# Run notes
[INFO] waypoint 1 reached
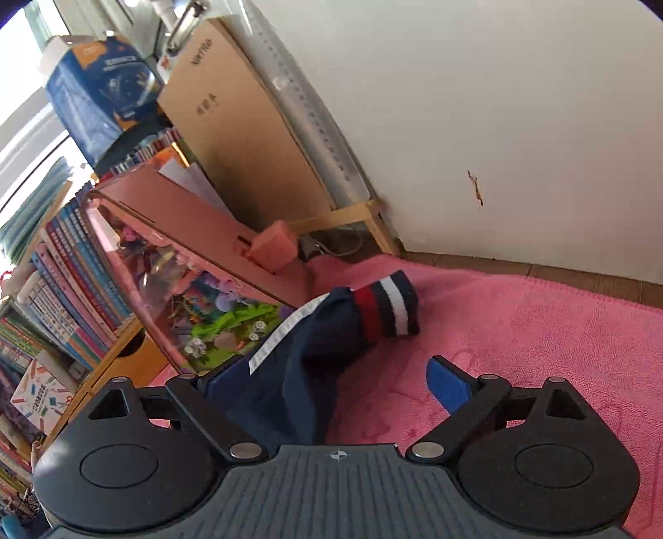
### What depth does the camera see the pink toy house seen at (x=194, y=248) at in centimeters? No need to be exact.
24 cm.

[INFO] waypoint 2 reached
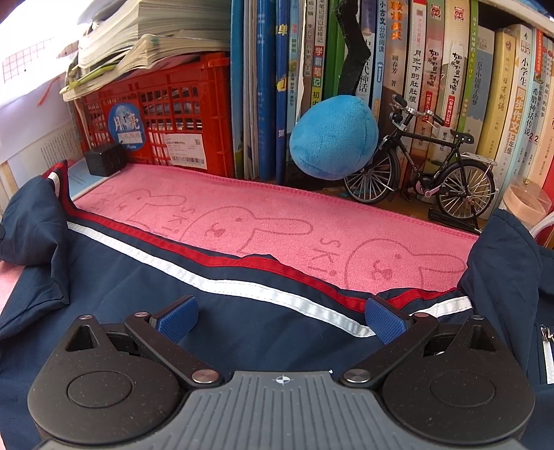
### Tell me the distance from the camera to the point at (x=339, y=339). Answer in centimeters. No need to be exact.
12 cm, roughly.

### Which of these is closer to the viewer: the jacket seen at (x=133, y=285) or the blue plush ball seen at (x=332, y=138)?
the jacket

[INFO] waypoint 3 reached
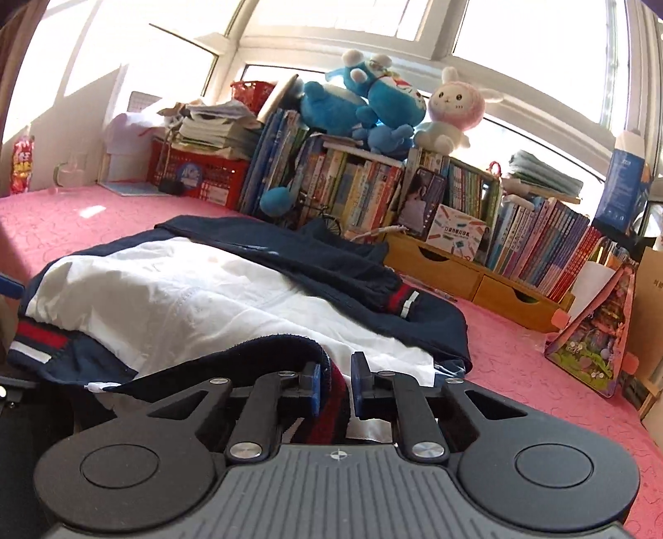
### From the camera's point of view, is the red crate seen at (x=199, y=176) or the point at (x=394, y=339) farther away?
The farther one is the red crate seen at (x=199, y=176).

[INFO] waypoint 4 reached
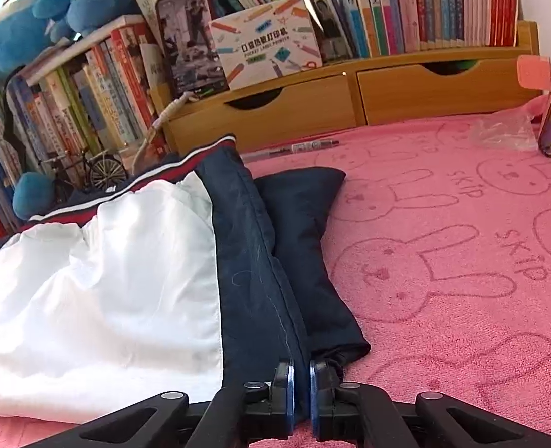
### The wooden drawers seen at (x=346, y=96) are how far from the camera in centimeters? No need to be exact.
Close to 43 cm.

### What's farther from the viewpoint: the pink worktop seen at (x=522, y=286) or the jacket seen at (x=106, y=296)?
The jacket.

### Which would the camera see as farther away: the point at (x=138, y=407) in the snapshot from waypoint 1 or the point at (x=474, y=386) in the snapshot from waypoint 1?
the point at (x=474, y=386) in the snapshot from waypoint 1

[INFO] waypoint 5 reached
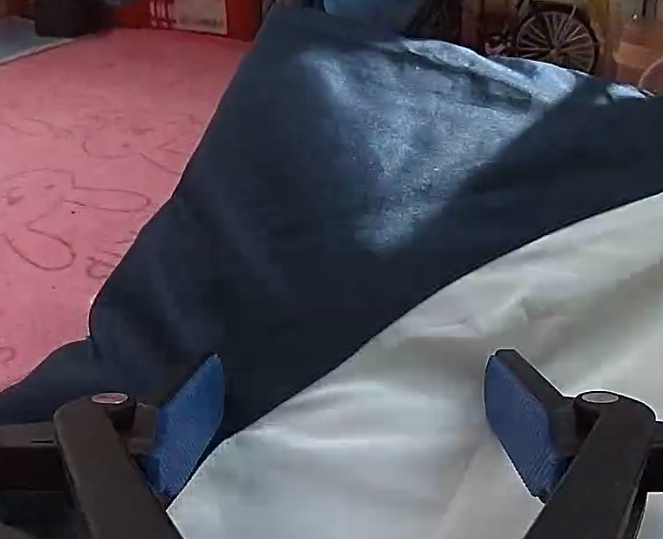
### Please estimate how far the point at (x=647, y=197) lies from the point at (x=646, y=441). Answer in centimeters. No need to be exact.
About 13 cm, straight-line.

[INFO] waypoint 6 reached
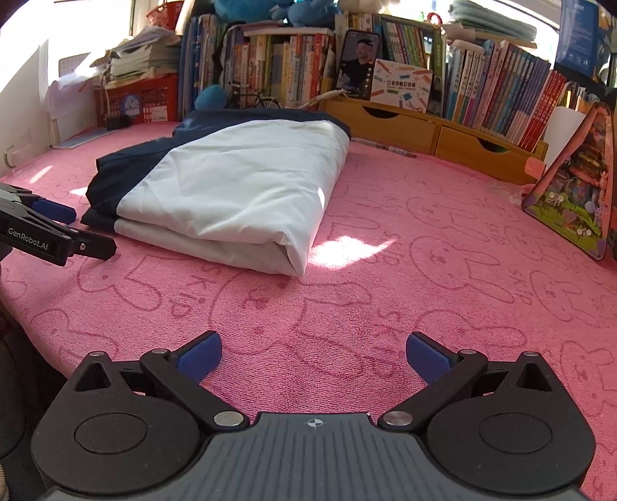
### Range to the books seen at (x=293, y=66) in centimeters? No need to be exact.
I'd estimate 54 cm.

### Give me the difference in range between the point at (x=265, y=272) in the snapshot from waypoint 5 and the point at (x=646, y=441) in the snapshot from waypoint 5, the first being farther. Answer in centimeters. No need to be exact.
The gap is 10 cm.

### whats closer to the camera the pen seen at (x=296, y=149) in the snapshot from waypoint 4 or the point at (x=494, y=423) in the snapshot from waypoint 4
That's the point at (x=494, y=423) in the snapshot from waypoint 4.

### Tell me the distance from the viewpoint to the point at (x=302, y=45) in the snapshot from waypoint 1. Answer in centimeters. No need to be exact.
It's roughly 20 cm from the lens.

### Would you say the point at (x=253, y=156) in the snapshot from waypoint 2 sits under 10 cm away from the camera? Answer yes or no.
no

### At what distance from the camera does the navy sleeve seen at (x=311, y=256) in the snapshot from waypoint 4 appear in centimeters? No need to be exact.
The camera is 21 cm from the navy sleeve seen at (x=311, y=256) in the snapshot from waypoint 4.

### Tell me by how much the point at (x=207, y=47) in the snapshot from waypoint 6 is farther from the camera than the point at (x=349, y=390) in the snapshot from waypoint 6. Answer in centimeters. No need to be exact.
It's 36 cm deeper.

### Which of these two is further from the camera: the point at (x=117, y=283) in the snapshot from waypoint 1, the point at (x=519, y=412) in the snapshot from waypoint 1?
The point at (x=117, y=283) in the snapshot from waypoint 1.

